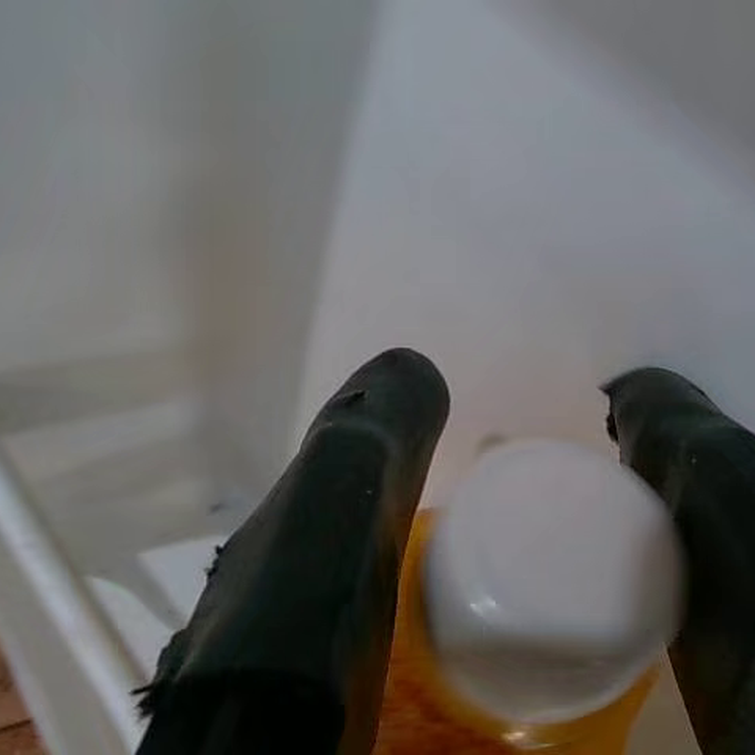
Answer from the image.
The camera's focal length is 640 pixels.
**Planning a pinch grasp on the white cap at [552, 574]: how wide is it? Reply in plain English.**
The width of the white cap at [552, 574] is 2.9 cm.

